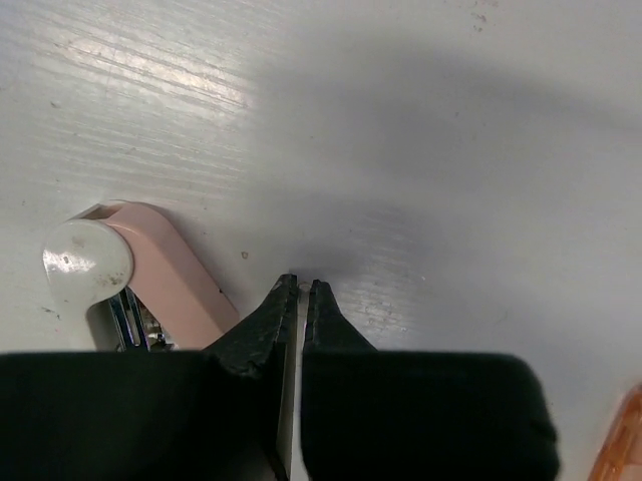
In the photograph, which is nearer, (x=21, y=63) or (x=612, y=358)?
(x=21, y=63)

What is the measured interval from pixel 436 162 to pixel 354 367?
122 mm

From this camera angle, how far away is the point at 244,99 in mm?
131

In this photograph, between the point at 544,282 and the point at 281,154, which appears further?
the point at 544,282

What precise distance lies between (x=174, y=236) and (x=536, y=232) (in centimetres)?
13.6

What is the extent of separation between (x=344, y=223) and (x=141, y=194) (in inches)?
2.87

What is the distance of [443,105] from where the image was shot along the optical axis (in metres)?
0.136

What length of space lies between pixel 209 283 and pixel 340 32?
0.095 meters

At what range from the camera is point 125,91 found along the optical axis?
5.00 inches

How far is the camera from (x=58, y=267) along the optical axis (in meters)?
0.118

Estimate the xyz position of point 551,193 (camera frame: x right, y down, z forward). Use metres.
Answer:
(0.088, -0.019, 0.149)

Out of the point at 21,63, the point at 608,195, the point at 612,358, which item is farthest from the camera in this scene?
the point at 612,358

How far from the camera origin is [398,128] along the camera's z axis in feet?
0.451

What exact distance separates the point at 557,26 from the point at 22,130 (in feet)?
0.594

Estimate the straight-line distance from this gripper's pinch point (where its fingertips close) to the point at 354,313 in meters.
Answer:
0.025

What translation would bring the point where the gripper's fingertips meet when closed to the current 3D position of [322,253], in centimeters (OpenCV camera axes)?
(0.7, -1.3, 0.0)

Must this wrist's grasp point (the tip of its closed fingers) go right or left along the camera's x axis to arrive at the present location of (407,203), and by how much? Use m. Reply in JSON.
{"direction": "right", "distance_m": 0.038}

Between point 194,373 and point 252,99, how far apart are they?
111 millimetres

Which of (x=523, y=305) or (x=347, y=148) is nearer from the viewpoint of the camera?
(x=347, y=148)

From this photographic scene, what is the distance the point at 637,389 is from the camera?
0.182m

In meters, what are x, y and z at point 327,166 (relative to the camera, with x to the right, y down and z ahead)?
(0.002, -0.027, 0.140)

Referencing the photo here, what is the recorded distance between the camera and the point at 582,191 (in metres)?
0.150

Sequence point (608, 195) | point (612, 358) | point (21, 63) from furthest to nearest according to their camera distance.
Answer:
point (612, 358)
point (608, 195)
point (21, 63)

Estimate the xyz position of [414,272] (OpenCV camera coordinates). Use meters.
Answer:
(0.037, 0.011, 0.155)

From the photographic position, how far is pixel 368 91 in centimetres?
13.3

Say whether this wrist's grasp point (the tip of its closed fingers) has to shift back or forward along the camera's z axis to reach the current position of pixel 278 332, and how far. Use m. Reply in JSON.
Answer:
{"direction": "back", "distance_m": 0.057}

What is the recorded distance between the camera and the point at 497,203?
0.149 metres
